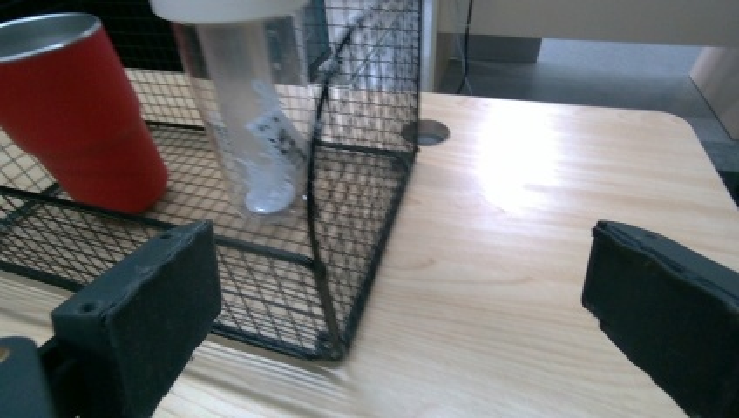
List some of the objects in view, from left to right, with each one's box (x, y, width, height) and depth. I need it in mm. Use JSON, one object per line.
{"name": "red metal tumbler", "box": [0, 14, 167, 198], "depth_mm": 228}
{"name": "clear plastic bottle", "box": [150, 0, 164, 221], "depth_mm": 204}

